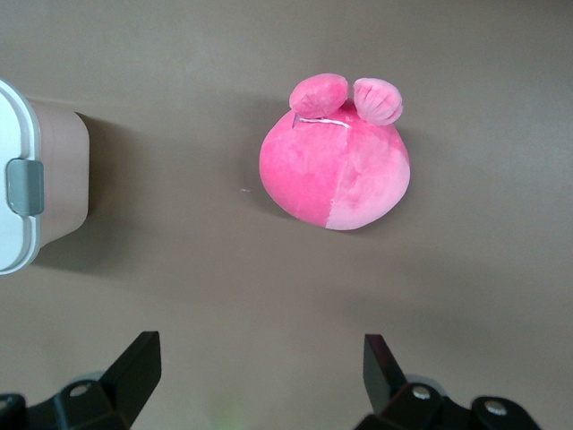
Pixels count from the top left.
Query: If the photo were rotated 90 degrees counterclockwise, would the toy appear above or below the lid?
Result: above
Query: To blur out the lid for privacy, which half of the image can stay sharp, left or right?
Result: right
